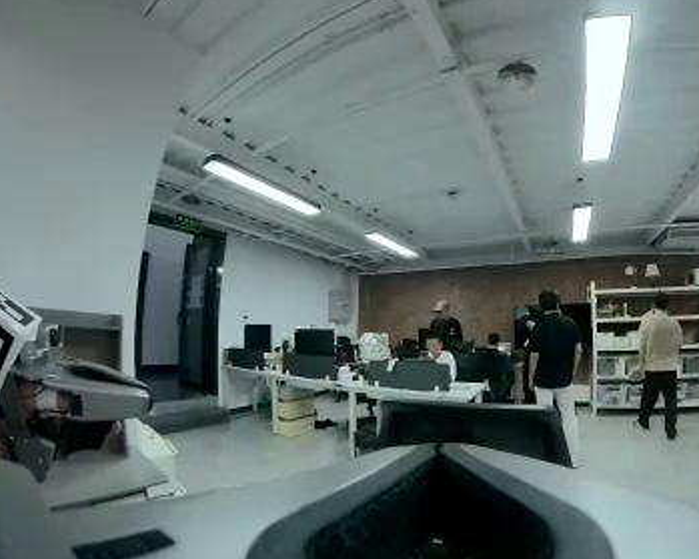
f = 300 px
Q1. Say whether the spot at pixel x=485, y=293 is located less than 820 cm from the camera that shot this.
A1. Yes

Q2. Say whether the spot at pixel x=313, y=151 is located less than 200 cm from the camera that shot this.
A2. No

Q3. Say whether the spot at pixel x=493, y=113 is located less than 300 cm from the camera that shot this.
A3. Yes

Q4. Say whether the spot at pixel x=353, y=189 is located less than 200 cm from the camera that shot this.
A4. No

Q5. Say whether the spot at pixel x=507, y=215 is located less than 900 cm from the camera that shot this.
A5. Yes

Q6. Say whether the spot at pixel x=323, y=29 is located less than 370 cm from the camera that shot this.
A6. Yes

